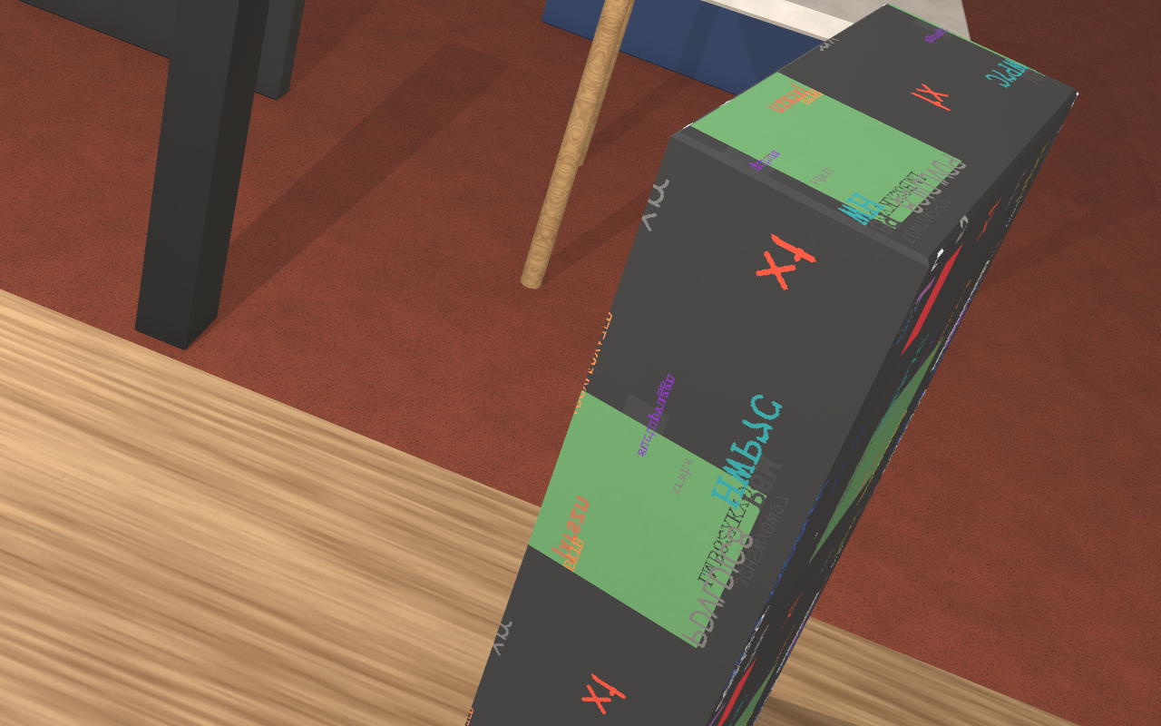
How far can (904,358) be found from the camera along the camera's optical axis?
0.219m

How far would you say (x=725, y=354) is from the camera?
0.205 m

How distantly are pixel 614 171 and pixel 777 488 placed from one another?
2029 mm

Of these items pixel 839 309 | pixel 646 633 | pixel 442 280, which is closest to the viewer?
pixel 839 309

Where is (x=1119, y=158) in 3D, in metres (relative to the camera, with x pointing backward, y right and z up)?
(-2.884, 1.067, 0.405)

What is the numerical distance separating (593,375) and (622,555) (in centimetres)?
3.1

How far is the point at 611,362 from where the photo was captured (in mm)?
215

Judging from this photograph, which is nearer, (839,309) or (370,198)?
(839,309)

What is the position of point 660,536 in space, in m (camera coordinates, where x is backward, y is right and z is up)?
(-0.224, 0.012, -0.027)

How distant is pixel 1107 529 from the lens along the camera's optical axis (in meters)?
1.797

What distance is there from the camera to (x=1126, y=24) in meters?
3.691

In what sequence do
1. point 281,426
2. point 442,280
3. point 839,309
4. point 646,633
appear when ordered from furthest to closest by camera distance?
point 442,280 → point 281,426 → point 646,633 → point 839,309

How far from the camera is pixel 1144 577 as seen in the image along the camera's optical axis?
173.6cm

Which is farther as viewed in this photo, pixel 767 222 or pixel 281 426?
pixel 281 426

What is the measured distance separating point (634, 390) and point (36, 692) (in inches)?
6.49

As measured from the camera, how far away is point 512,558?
0.379 meters

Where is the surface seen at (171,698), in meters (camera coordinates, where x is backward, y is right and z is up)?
(-0.314, -0.088, -0.072)

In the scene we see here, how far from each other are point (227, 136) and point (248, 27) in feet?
0.380

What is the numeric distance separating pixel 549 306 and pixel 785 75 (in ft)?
5.359

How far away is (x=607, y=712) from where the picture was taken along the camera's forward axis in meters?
0.244

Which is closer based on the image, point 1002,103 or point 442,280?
point 1002,103

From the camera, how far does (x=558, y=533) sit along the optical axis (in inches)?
9.19

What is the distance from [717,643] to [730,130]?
8.0cm
